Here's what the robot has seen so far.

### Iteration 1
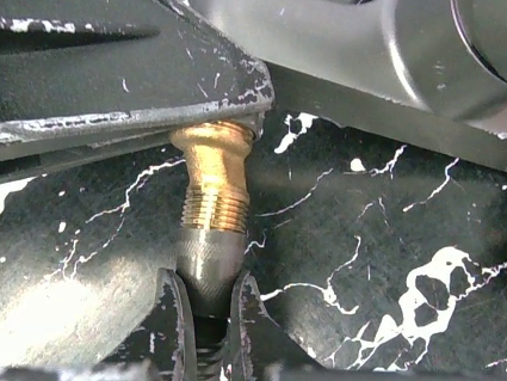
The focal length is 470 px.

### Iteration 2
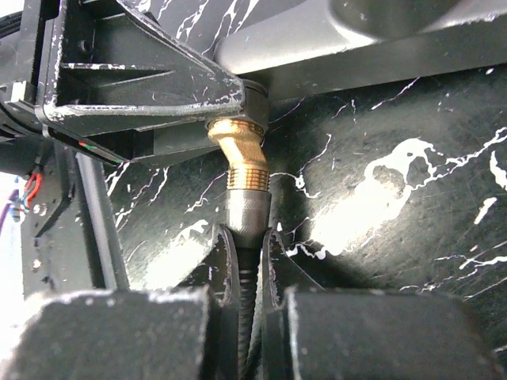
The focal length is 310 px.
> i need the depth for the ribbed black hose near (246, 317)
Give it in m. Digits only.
0.129
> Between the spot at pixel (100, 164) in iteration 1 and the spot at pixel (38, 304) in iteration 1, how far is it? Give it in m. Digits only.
0.067
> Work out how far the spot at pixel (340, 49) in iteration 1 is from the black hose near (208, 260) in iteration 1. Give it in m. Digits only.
0.076
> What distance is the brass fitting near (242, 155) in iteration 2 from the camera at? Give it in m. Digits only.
0.136
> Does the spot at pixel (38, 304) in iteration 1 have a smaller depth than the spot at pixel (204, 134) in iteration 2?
no
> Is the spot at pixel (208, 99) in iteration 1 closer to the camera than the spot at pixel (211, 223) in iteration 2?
yes
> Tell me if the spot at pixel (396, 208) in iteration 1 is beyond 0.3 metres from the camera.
no
